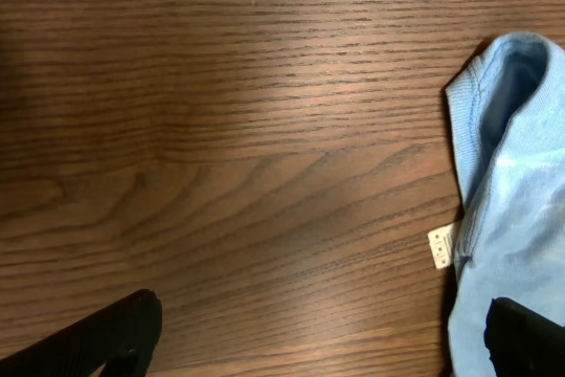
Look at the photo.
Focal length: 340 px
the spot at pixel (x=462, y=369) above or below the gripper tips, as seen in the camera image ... below
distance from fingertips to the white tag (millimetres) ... 133
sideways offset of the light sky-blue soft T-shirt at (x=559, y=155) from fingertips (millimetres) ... right by 129
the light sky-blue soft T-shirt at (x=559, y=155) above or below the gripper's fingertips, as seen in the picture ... above
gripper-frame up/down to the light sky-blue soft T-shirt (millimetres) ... up by 7
